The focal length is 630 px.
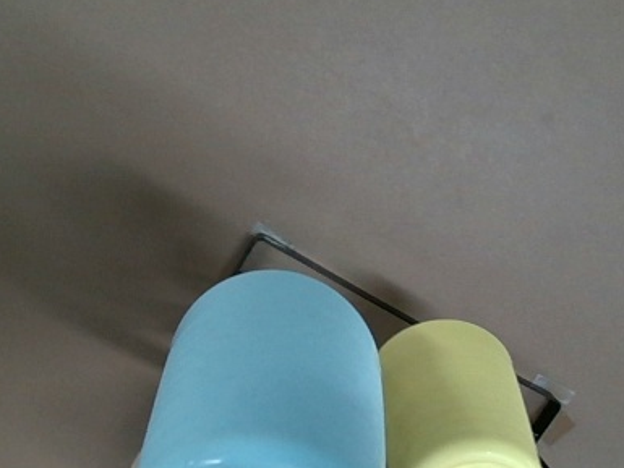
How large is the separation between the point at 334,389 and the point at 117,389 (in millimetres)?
274

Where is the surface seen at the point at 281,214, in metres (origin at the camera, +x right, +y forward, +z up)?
(-0.018, 0.373, 0.011)

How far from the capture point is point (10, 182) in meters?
0.355

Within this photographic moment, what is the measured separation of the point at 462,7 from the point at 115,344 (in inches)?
11.07

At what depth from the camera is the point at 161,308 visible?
0.378 meters

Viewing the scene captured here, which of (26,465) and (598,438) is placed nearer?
(26,465)

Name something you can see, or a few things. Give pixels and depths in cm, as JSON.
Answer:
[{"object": "yellow cup", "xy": [467, 433], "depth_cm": 25.0}]

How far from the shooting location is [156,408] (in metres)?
0.161

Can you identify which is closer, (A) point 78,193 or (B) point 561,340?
(A) point 78,193

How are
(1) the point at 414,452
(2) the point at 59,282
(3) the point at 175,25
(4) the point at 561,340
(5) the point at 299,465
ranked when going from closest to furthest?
(5) the point at 299,465 < (1) the point at 414,452 < (3) the point at 175,25 < (2) the point at 59,282 < (4) the point at 561,340

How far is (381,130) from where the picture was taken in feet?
1.207

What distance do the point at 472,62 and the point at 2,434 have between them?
1.198 feet

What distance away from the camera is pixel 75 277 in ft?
1.212

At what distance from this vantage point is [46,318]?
1.223 feet

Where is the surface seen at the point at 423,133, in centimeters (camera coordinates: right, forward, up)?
(6.5, 37.0, 5.8)

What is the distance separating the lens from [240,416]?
0.133m

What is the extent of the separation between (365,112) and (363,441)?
0.251 meters

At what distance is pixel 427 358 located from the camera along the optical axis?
0.292m
